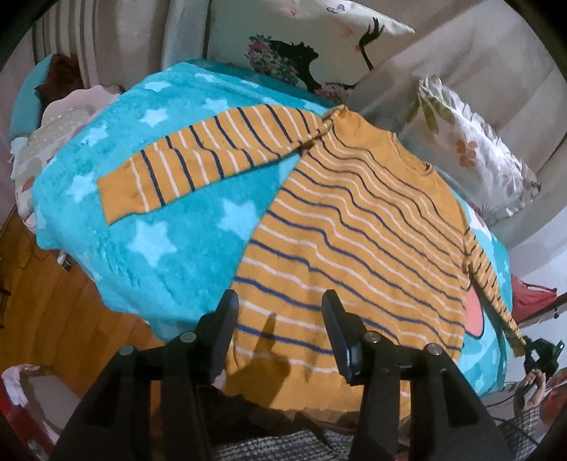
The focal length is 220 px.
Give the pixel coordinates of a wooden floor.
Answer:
(53,301)

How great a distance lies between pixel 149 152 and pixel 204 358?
269 millimetres

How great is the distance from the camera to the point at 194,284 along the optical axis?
0.20 m

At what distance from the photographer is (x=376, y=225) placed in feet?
0.92

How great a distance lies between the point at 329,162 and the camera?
0.31 m

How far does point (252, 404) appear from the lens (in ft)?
0.53

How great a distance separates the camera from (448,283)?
0.935ft

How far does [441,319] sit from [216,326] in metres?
0.33

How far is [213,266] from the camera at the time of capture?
0.21 meters

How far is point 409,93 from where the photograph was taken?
348 millimetres

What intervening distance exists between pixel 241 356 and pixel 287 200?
0.18 metres

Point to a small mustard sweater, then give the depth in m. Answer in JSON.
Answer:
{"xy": [354, 241], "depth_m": 0.258}

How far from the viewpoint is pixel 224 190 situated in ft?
0.83

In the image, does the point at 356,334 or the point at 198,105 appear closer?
the point at 356,334

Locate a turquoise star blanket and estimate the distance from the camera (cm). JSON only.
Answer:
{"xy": [170, 227], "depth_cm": 21.6}

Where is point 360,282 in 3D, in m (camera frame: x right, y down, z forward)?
(0.095, 0.053, 0.239)

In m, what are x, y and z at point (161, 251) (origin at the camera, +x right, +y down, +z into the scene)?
(-0.124, 0.016, 0.202)

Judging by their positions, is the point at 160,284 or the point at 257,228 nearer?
the point at 160,284

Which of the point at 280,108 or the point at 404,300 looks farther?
the point at 280,108

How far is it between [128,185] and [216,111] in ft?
0.66
